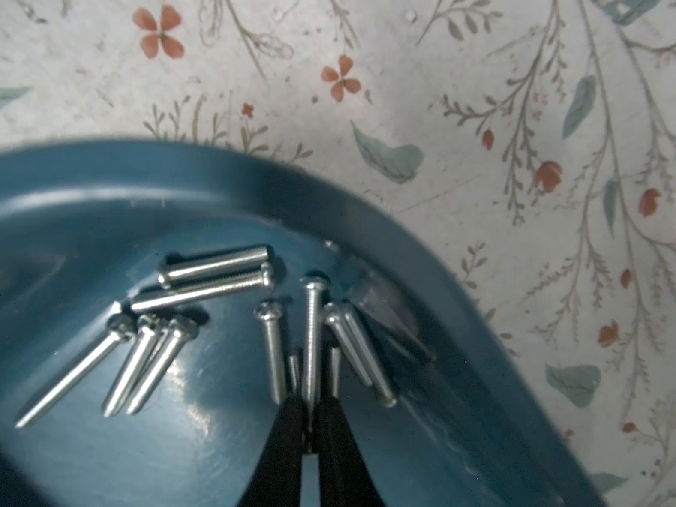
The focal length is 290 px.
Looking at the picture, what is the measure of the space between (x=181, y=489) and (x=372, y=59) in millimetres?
152

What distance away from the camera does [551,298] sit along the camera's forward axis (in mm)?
131

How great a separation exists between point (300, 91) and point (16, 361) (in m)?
0.113

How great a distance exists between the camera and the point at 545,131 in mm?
116

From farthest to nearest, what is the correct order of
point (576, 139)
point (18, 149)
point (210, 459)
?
point (576, 139) → point (210, 459) → point (18, 149)

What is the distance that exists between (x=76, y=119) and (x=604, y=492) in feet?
0.894

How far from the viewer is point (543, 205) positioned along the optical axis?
122 millimetres

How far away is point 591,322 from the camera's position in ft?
0.457

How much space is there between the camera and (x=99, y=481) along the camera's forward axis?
0.091m

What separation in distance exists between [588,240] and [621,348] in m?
0.056

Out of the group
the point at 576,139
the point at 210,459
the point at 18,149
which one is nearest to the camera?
the point at 18,149

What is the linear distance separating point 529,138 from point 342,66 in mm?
76

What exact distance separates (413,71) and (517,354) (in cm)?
11.6

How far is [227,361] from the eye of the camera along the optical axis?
9.4 cm

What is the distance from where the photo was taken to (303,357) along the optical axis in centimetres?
10.0

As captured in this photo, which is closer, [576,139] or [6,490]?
[6,490]

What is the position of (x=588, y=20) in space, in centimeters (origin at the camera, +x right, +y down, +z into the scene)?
(9.1, -8.0, 11.2)

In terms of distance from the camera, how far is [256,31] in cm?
8.4

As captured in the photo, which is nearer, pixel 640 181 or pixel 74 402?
pixel 74 402

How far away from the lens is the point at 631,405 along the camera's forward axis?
156mm

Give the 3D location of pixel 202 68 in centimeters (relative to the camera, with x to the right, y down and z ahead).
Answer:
(-4.1, -5.2, 8.2)

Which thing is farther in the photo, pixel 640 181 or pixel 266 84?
pixel 640 181

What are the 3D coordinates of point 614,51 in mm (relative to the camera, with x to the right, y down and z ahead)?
(105, -72, 117)
